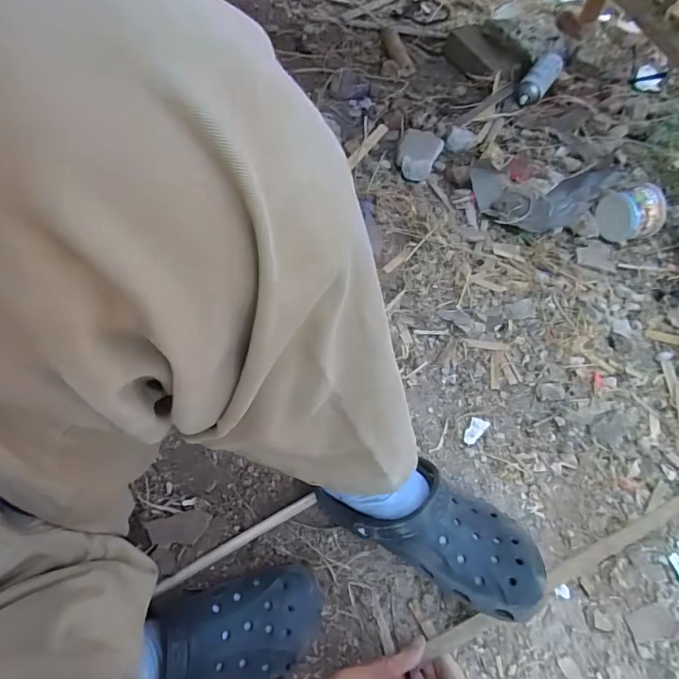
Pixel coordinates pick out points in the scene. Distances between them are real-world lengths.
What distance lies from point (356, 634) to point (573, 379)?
0.484 m

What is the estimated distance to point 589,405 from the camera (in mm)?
699

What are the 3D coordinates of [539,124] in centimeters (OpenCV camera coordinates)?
(47.0, -50.4, 108.0)

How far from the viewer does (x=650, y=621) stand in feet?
1.788

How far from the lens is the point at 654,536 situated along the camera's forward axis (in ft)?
1.974

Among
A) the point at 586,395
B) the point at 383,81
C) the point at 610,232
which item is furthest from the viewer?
the point at 383,81

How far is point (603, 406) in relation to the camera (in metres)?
0.698

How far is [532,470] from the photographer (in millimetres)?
636

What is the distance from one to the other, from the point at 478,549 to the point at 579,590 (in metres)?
0.193

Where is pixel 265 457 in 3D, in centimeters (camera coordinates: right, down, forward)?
(-6.1, 9.8, 38.3)

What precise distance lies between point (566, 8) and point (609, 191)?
0.832 metres

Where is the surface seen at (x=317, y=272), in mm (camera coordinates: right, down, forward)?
(-7, -22, 151)

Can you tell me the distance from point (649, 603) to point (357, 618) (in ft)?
1.165

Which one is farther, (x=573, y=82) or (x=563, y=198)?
(x=573, y=82)

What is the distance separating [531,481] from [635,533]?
0.127 meters

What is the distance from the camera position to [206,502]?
0.588 metres

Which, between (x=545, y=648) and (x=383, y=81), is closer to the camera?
(x=545, y=648)

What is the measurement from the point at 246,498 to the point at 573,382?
0.521 meters

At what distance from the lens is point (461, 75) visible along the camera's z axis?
3.881 ft

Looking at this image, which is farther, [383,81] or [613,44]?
[613,44]

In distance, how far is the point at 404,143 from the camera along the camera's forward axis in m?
1.027

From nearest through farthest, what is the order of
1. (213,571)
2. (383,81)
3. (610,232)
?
(213,571), (610,232), (383,81)

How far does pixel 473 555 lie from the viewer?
474 millimetres
